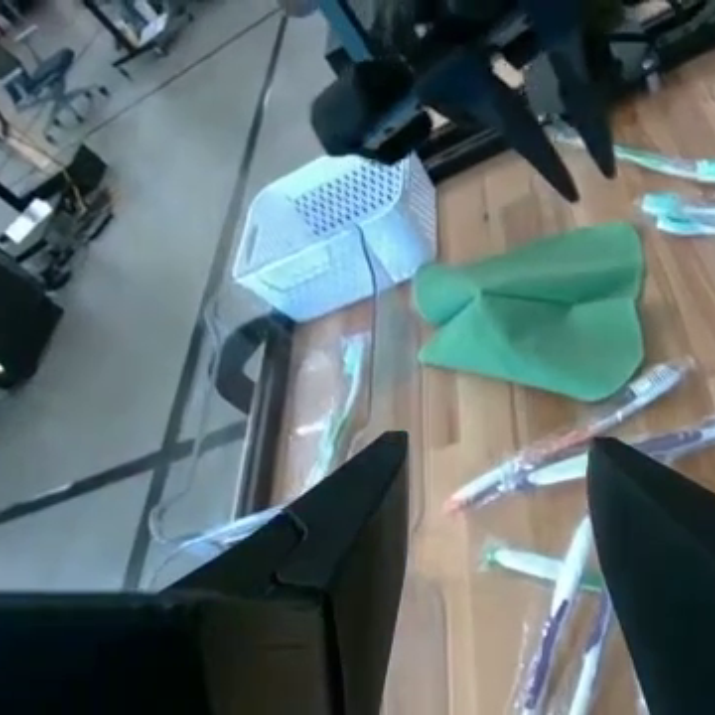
If this photo were flipped top-to-bottom, on which side would the green cloth at [529, 308] appear, right or left?
(1) left
(2) right
(2) right
Suppose a fan blew on the green cloth at [529, 308] from the side that faces away from the centre of the picture. Which way would it get pushed, left or right?
(1) right
(2) left
(2) left
